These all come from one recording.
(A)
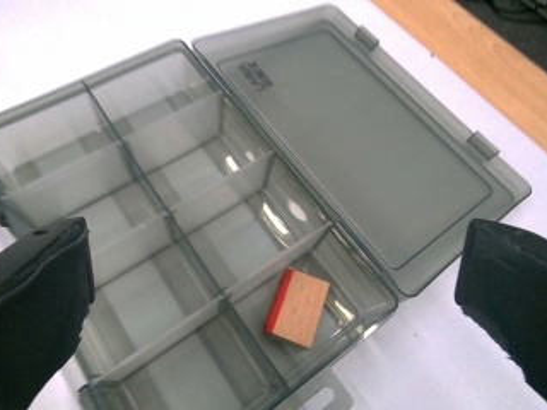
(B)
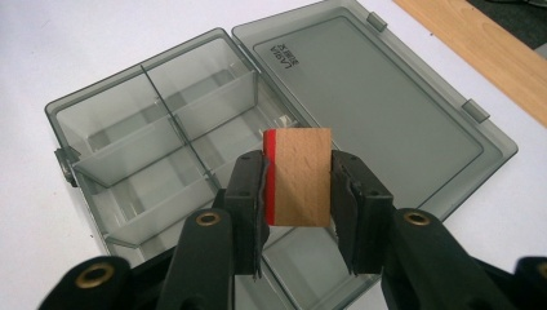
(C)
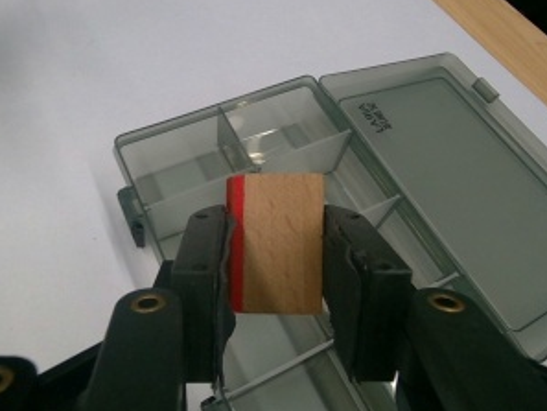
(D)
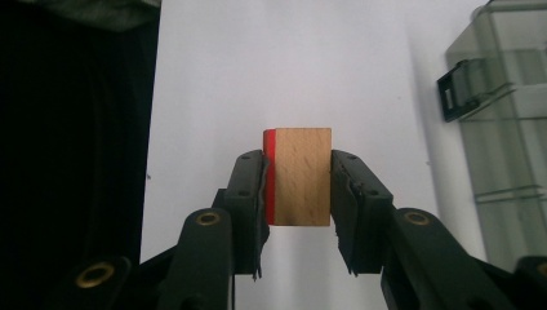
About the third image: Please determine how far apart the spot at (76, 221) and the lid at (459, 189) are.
about 243 mm
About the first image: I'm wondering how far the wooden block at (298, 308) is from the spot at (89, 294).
about 125 mm
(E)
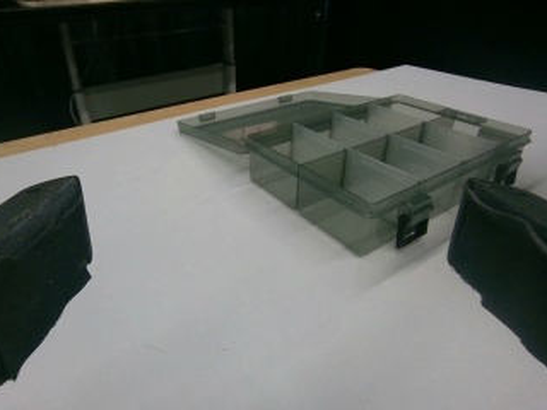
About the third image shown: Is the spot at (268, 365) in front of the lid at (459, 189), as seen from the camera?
yes
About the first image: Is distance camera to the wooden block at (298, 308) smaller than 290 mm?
yes
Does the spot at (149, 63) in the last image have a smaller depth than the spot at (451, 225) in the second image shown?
no
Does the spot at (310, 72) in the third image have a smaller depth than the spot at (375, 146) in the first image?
no
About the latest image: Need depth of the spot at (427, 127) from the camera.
about 331 mm
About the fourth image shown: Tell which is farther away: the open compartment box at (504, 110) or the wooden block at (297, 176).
the open compartment box
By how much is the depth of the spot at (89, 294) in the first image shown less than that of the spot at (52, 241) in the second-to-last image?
88 mm
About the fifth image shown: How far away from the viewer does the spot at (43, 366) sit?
about 166 mm
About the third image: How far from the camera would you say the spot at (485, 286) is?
about 237 mm
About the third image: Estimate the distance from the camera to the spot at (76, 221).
about 233 mm
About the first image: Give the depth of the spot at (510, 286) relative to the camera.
about 76 mm
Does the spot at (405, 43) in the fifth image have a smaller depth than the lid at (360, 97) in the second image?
no
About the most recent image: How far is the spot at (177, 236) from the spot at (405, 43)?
about 1196 mm
